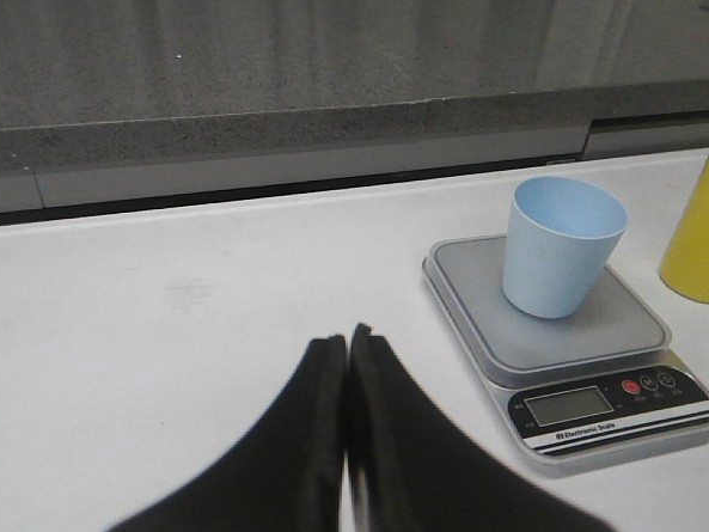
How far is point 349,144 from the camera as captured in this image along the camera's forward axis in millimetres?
574

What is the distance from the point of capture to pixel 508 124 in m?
0.616

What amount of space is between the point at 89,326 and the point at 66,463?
0.377 feet

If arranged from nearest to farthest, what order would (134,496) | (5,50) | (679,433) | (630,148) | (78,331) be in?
(134,496) → (679,433) → (78,331) → (5,50) → (630,148)

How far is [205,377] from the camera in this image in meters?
0.414

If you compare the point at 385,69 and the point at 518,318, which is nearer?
the point at 518,318

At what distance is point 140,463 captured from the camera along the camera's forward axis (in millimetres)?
361

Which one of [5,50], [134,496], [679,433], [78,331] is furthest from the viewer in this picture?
[5,50]

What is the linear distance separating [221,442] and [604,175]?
51.4 centimetres

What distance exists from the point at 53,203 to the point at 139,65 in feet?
0.544

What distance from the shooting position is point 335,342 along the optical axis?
0.111 metres

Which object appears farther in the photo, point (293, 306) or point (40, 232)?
point (40, 232)

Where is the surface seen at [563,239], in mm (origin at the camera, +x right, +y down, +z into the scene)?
(130, -16, 368)

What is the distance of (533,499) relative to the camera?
0.062m

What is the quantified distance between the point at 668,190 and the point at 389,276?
1.170ft

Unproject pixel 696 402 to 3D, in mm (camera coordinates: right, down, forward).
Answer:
(225, 89, 398)

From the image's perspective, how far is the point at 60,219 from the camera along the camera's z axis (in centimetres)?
55.0

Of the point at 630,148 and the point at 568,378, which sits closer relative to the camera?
the point at 568,378

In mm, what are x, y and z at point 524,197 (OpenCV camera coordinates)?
(119, -48, 415)

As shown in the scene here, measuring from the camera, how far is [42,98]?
0.520 m

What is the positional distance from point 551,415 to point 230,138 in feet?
1.152

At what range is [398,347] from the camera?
44.6 cm
